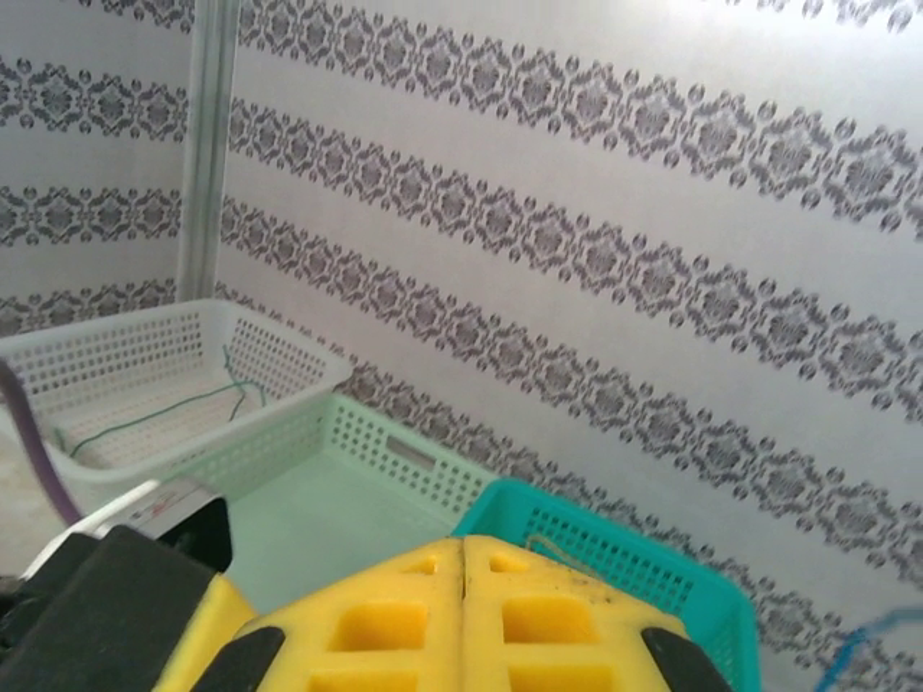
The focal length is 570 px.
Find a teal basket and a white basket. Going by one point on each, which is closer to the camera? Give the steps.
Teal basket: at (514, 512), depth ≈ 57.7 cm
White basket: at (94, 375), depth ≈ 67.2 cm
Comparison: 57.7 < 67.2
Closer: teal basket
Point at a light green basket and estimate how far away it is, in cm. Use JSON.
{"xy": [332, 489], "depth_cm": 65.8}
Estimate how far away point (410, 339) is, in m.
0.70
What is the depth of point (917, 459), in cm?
46.6
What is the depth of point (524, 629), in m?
0.07
